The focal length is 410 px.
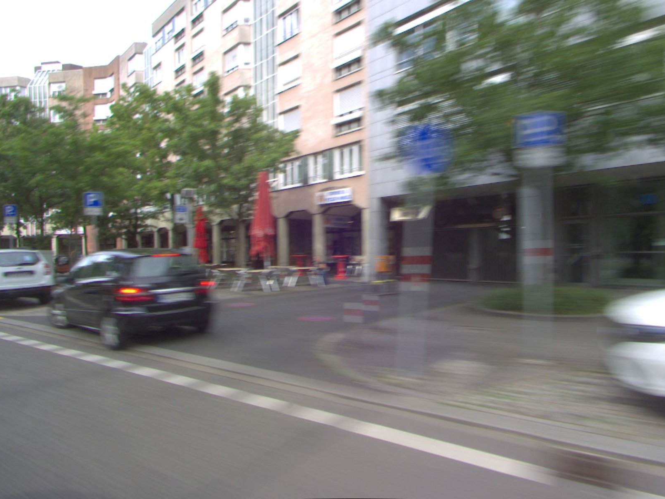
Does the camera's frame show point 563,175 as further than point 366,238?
No

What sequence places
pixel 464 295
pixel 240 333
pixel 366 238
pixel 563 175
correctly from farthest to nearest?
pixel 366 238
pixel 464 295
pixel 563 175
pixel 240 333

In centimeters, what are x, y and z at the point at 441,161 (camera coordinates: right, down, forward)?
(131, -101, 485)

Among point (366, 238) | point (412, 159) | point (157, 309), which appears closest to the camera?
point (412, 159)

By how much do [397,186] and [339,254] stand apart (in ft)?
26.7

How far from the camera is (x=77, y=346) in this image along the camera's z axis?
715 centimetres

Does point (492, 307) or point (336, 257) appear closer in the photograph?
point (492, 307)

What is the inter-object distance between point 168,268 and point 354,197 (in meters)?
12.0

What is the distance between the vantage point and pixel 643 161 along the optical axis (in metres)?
11.2

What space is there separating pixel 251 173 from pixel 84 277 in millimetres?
11264

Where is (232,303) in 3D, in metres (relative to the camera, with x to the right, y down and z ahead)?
(-2.90, 1.52, 12.05)

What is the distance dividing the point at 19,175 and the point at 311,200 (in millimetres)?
12855

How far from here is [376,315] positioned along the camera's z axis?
9626 millimetres

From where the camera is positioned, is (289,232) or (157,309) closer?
(157,309)

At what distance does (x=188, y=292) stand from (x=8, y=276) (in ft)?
22.9

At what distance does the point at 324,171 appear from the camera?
72.6 feet

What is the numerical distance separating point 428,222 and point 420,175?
16958 millimetres

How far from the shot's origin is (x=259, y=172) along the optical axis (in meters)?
17.6

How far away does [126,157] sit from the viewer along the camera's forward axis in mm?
15740

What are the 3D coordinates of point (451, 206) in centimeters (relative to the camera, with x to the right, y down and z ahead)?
(557, -194, 1883)

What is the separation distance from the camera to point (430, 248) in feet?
64.7

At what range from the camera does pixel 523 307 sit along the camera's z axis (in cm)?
873

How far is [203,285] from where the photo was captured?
7522 millimetres
